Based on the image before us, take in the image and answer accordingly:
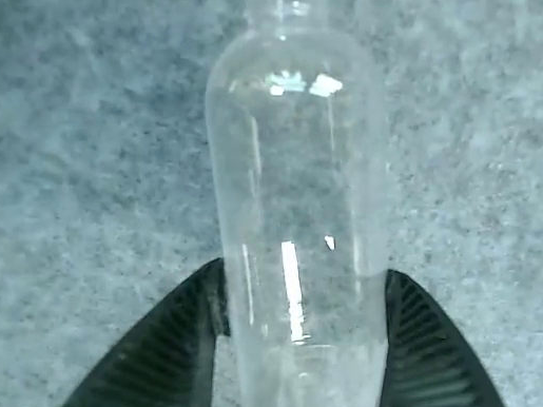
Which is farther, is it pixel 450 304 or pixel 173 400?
pixel 450 304

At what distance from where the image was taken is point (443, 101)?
0.128m

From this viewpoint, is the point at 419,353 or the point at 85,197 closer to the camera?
the point at 419,353

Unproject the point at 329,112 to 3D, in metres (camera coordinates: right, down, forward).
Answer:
(0.015, -0.023, 0.119)

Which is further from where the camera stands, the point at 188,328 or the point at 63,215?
the point at 63,215

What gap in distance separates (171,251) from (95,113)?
44mm

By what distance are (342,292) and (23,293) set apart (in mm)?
96

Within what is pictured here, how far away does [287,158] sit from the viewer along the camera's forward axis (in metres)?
0.122

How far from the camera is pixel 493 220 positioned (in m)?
0.139

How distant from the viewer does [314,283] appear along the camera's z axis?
0.131 m

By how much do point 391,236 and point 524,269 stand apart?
0.044 meters

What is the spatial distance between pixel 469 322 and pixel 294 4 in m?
0.110

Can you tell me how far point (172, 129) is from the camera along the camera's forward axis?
133 millimetres

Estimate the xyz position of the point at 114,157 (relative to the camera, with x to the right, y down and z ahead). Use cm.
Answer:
(-4.4, -1.3, 13.6)

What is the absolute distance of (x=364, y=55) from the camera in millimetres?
124

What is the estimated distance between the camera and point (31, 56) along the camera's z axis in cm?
12.8

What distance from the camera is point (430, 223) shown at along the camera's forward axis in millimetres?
140
